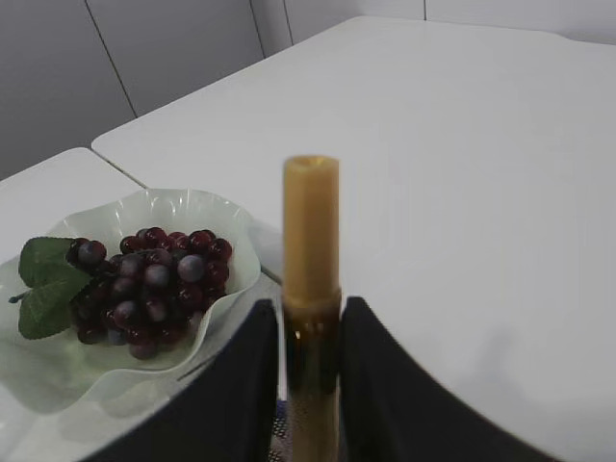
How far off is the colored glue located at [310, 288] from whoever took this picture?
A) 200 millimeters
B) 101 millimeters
B) 101 millimeters

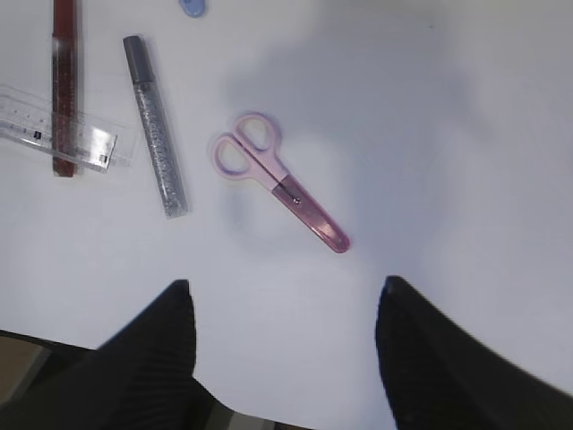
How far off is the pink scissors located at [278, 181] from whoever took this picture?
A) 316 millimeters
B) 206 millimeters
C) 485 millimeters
A) 316 millimeters

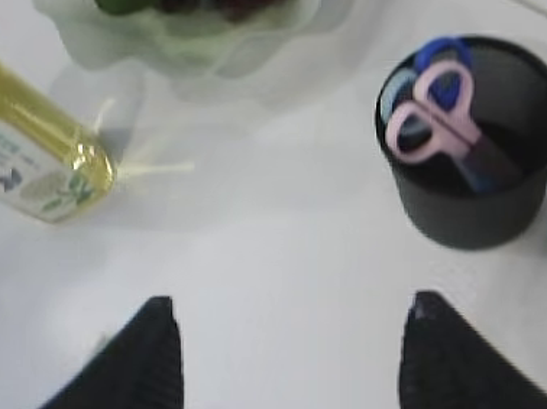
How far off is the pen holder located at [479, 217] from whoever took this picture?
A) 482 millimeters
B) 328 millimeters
B) 328 millimeters

